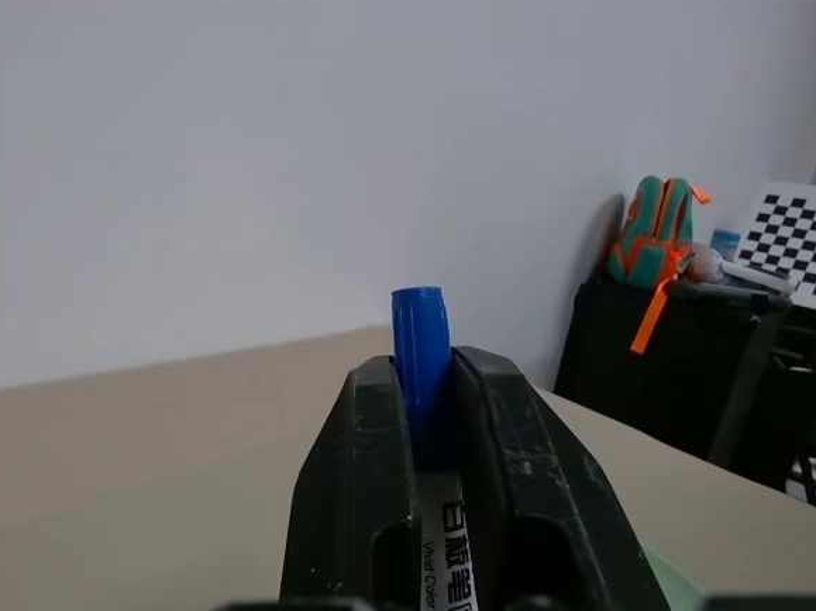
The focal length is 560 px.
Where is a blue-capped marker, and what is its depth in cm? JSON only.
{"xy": [417, 307], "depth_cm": 9.6}
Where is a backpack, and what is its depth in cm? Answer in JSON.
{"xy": [650, 251], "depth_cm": 117.3}
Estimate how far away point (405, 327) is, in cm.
9.6
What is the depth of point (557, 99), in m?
0.916
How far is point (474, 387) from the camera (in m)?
0.081
